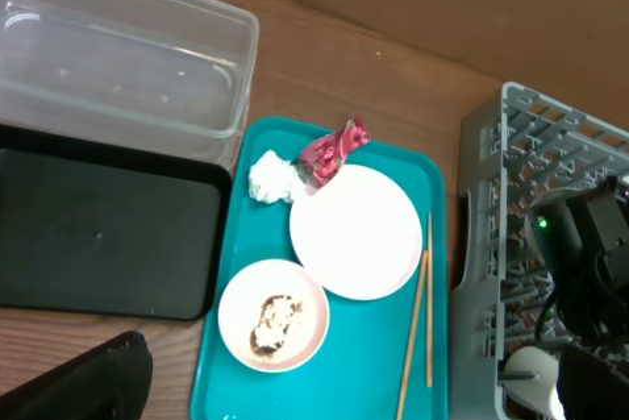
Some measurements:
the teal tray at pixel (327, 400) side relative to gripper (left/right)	left
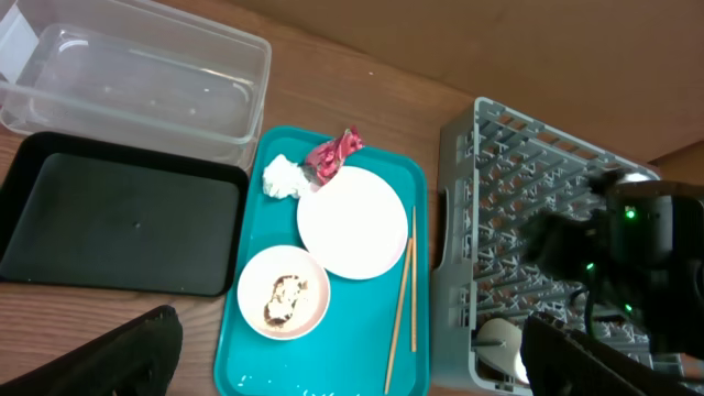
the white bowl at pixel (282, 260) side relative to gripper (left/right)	left
